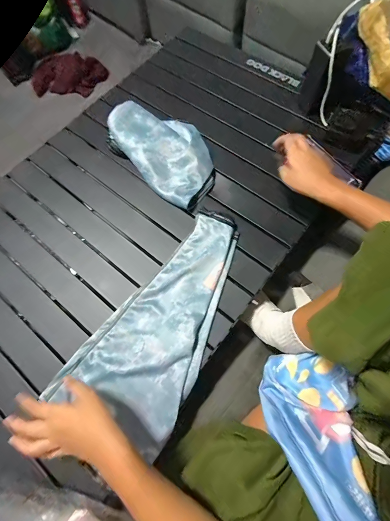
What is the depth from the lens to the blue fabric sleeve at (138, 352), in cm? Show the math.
Edge pixels: (234, 222), (116, 421)
Actual span across the view ~ 40.2 cm
Span in the image = sqrt((234 - 116)**2 + (421 - 222)**2) = 231 px
Focal length ~ 270 px
Depth = focal length * actual span / span in the image = 270 * 40.2 / 231 = 47.0 cm
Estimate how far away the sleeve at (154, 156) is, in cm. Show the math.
Edge pixels: (117, 104), (206, 194)
Actual span across the view ~ 27.0 cm
Span in the image = sqrt((206 - 117)**2 + (194 - 104)**2) = 127 px
Depth = focal length * actual span / span in the image = 270 * 27.0 / 127 = 57.4 cm
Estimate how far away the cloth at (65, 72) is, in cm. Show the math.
Edge pixels: (32, 74), (109, 75)
Actual span across the view ~ 37.7 cm
Span in the image = sqrt((109 - 32)**2 + (75 - 74)**2) = 77 px
Depth = focal length * actual span / span in the image = 270 * 37.7 / 77 = 132.2 cm
